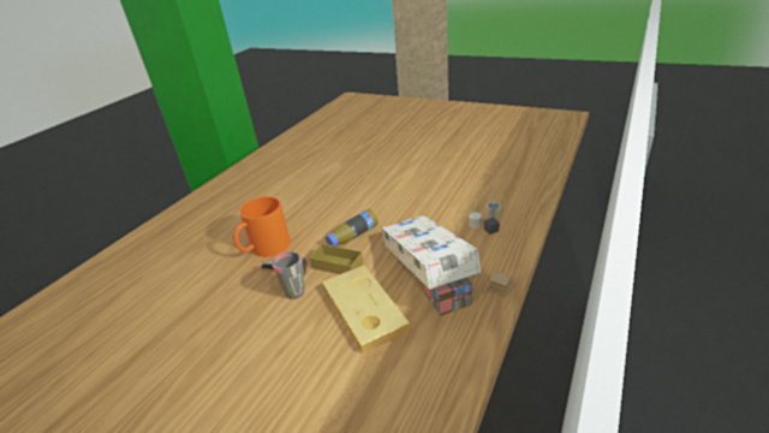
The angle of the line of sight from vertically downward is 56 degrees.
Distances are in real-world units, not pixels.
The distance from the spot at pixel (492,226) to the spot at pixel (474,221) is 43 mm.
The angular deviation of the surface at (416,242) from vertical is 73 degrees.
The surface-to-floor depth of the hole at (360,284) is 5 mm.
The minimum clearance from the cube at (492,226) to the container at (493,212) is 15 mm.
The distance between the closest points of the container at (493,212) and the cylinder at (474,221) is 20 mm.
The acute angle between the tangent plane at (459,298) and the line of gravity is 0 degrees.
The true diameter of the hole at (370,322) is 34 mm.
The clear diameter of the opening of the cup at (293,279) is 50 mm.
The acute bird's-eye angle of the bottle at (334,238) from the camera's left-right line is 42 degrees.
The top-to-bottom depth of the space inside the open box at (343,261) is 28 mm.
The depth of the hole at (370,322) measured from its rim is 19 mm.
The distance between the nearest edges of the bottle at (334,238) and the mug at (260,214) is 89 mm.
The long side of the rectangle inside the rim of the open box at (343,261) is 96 mm.
